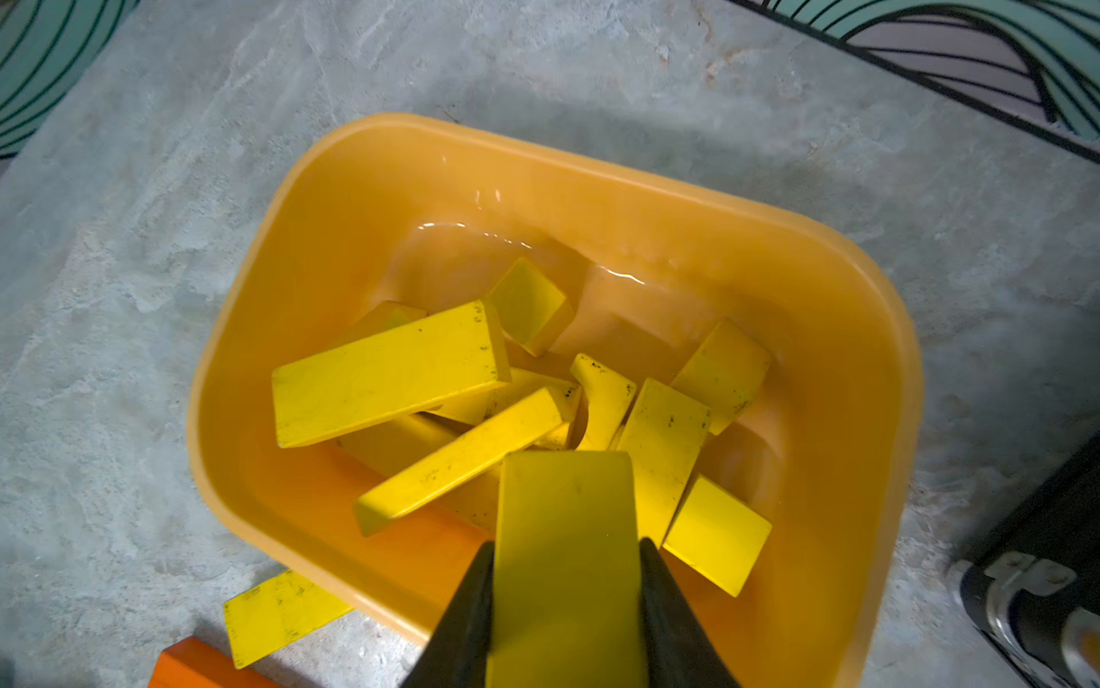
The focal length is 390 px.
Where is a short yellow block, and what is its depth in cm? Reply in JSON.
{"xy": [716, 538], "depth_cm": 14.6}
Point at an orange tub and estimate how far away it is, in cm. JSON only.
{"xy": [410, 206], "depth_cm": 21.2}
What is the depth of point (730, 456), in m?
0.177
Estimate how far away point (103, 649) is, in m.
0.198
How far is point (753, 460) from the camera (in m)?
0.175
